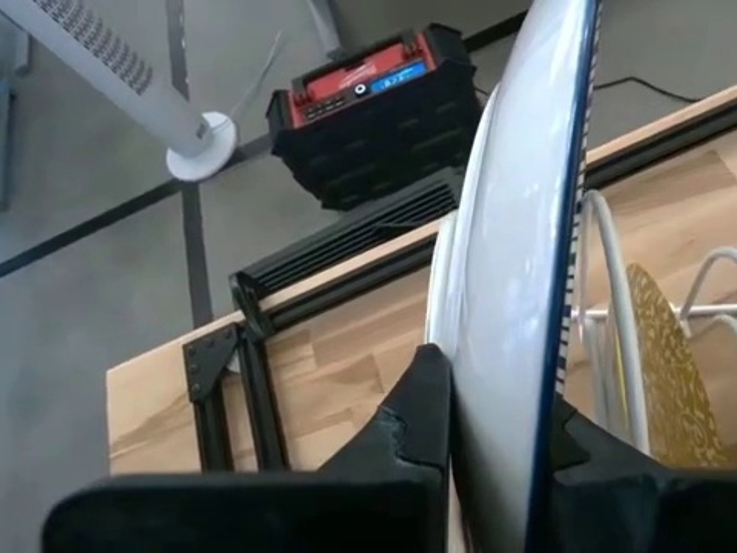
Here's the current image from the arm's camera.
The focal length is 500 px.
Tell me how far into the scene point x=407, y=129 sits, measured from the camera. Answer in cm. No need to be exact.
Roughly 128 cm.
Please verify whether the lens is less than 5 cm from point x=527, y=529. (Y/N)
N.
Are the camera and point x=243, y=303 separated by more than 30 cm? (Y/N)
Y.
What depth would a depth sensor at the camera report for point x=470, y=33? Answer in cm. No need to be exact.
166 cm.
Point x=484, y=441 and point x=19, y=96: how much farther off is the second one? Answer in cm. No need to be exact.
Around 244 cm deeper.
